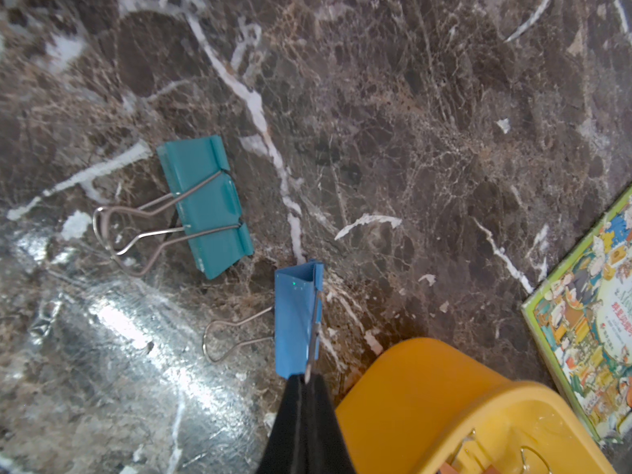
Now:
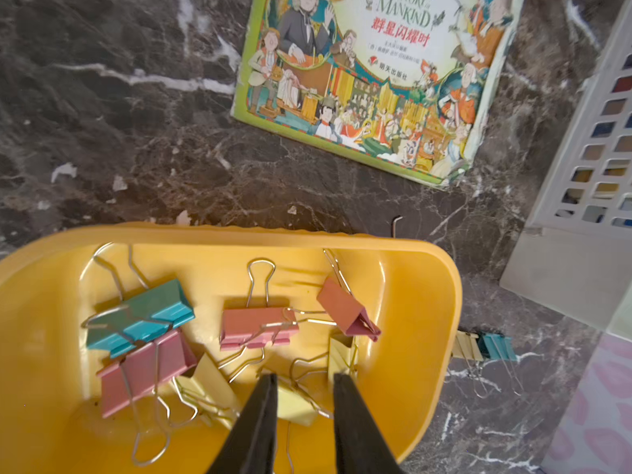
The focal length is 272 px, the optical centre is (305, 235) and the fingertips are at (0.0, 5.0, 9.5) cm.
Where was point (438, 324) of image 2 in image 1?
out of view
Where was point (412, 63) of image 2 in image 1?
[619, 342]
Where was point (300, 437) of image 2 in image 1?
out of view
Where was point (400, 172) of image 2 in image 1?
[580, 413]
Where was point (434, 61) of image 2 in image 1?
[629, 349]
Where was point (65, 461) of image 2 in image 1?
out of view
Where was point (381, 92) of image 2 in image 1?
[596, 349]
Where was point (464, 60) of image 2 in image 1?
out of view
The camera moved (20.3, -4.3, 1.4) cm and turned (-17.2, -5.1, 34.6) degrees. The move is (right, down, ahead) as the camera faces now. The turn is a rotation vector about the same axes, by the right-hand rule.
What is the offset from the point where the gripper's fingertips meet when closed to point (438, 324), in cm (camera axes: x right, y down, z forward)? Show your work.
In image 1: out of view, so can't triangulate
Depth by eye ≈ 18.8 cm
Right of the camera ≈ 9.2 cm
Down from the camera ≈ 5.8 cm
Offset = (right, down, depth) − fingertips = (9.2, 5.8, 18.8) − (0.0, 5.0, 9.5) = (9.2, 0.8, 9.3) cm
Is that point where the fingertips would close? no
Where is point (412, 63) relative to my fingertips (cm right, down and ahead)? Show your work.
In image 1: (619, 342)
Lens distortion: small
Without the rotation = (619, 342) rotated by (17.2, 5.1, -34.6) degrees = (676, 36)
Parallax in x = 676 − 412 = 264 px
Pixels from centre = 676 − 305 = 371 px
Depth = (focal length × move right − pixels from centre × move ahead) ÷ parallax = (272 × 20.3 − 371 × 1.4) ÷ 264 = (5521.6 − 519.4) ÷ 264 = 5002.2 ÷ 264 = 18.9 cm
Right of the camera ≈ 7.5 cm
Down from the camera ≈ -11.2 cm
Offset = (right, down, depth) − fingertips = (7.5, -11.2, 18.9) − (0.0, 5.0, 9.5) = (7.5, -16.2, 9.4) cm
Is that point where the fingertips would close? no
